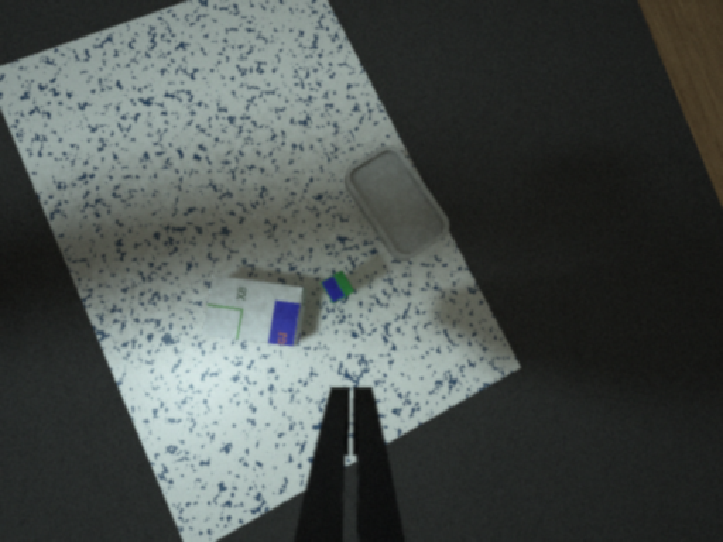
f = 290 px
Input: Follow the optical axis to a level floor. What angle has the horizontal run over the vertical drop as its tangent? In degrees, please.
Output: 7°.
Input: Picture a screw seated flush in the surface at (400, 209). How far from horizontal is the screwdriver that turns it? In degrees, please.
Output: 90°.
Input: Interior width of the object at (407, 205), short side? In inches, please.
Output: 2.0 inches.
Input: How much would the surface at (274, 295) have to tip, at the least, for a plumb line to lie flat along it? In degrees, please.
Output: 90°.
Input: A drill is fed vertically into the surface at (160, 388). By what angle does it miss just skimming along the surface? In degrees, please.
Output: 90°.
